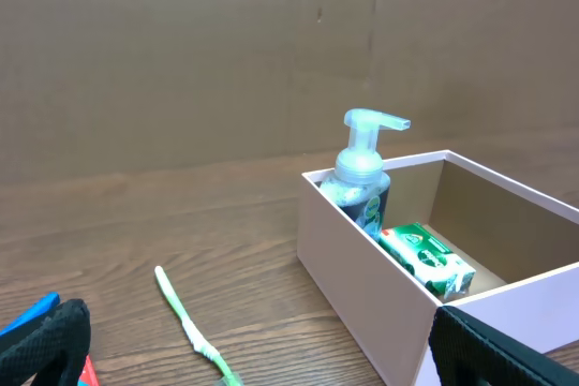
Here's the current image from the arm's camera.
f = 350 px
### how far to the green toothbrush from the fingertips
Report lengths in centimeters. Digits only.
20.6

